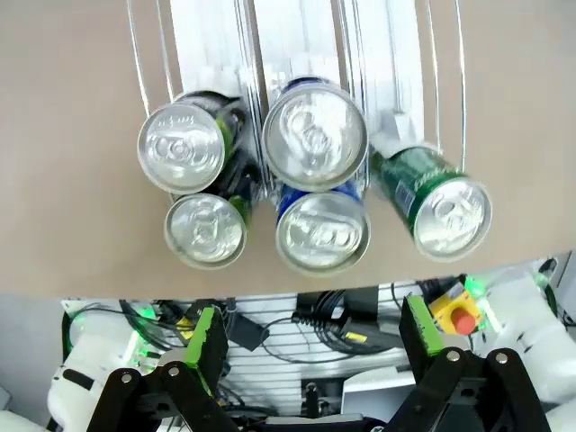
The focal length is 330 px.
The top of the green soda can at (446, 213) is 14.2 centimetres above the work surface.
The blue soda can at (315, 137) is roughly 5.2 centimetres across.
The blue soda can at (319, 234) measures 5.0 centimetres across.
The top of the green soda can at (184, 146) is 12.5 centimetres above the work surface.
